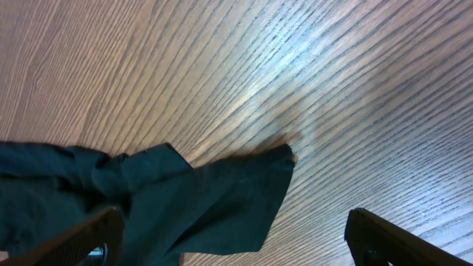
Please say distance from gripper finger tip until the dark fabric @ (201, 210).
5.7 in.
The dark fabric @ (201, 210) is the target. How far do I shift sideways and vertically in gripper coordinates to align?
Left by 1.3 in and down by 3.6 in.
